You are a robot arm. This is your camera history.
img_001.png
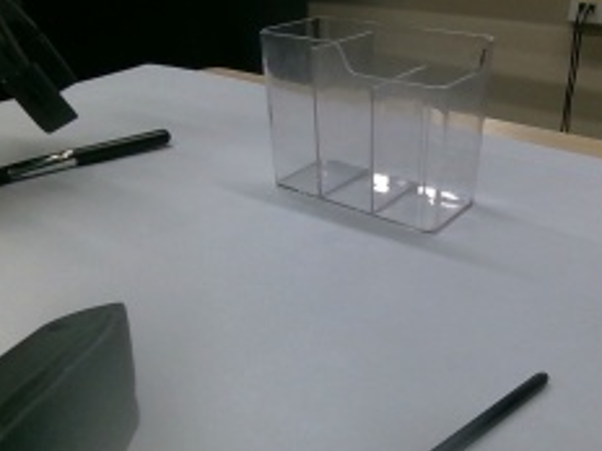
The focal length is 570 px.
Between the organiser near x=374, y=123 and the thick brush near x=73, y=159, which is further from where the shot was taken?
the thick brush

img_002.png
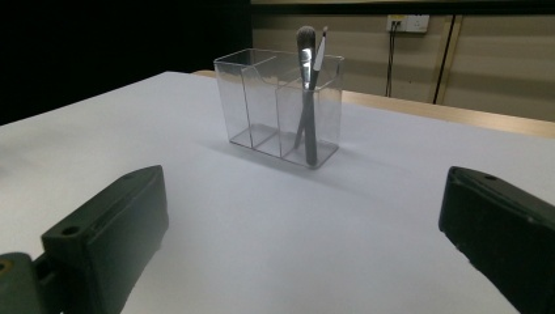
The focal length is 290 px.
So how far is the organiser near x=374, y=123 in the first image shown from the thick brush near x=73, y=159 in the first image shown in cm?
approx 24.2 centimeters

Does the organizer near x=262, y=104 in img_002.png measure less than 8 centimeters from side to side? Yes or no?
No.

